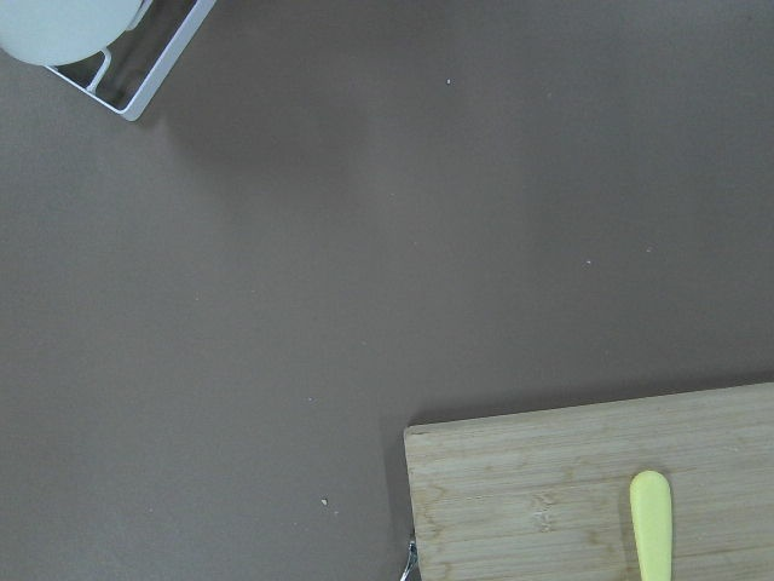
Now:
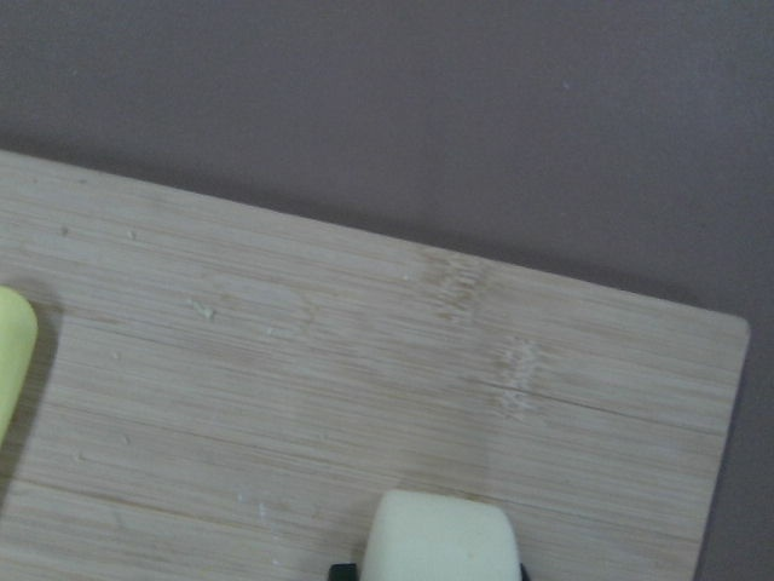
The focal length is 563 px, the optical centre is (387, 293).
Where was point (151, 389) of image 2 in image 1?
[722, 493]
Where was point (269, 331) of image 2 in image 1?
[765, 447]
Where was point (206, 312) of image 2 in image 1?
[735, 449]
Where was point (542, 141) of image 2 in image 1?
out of view
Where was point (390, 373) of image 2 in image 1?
out of view
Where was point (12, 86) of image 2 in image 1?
[586, 371]
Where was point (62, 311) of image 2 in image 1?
[669, 472]
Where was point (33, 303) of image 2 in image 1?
[660, 472]
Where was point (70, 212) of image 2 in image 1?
[656, 425]
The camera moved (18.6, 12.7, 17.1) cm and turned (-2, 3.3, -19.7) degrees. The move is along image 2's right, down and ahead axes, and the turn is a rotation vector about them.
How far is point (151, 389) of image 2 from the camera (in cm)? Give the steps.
Same point in image 1: (722, 493)
Lens distortion: small
Without the rotation = (722, 493) rotated by (2, -3.3, 19.7) degrees = (597, 557)
Shift in x = 597 − 151 = 446 px
Pixels from centre = 597 − 387 = 210 px
Depth = (focal length × move right − pixels from centre × move ahead) / shift = (563 × 18.6 − 210 × 17.1) / 446 = (10471.8 − 3591) / 446 = 6880.8 / 446 = 15.4 cm
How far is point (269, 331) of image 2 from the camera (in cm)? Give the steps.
Same point in image 1: (765, 447)
Lens distortion: small
Without the rotation = (765, 447) rotated by (2, -3.3, 19.7) degrees = (650, 529)
Shift in x = 650 − 269 = 381 px
Pixels from centre = 650 − 387 = 263 px
Depth = (focal length × move right − pixels from centre × move ahead) / shift = (563 × 18.6 − 263 × 17.1) / 381 = (10471.8 − 4497.3) / 381 = 5974.5 / 381 = 15.7 cm
